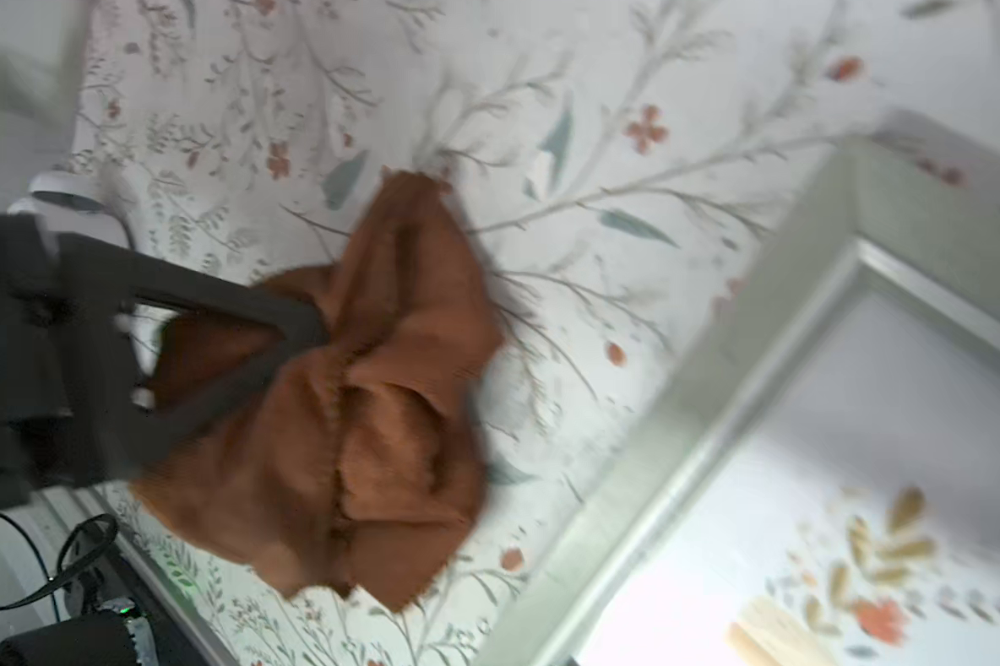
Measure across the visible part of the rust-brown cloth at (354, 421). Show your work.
Physical size ~ 13.8 cm
Opposite edges: (259, 575), (467, 242)
Size in the image = sqrt((467 - 259)**2 + (575 - 242)**2) = 393 px
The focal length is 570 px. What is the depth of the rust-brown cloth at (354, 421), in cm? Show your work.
Depth = focal length * physical size / size in the image = 570 * 13.8 / 393 = 20.0 cm
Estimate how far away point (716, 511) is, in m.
0.181
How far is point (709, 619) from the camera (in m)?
0.183
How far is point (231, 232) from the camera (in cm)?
31.0
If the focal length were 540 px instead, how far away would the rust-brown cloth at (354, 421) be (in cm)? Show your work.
Depth = focal length * physical size / size in the image = 540 * 13.8 / 393 = 19.0 cm
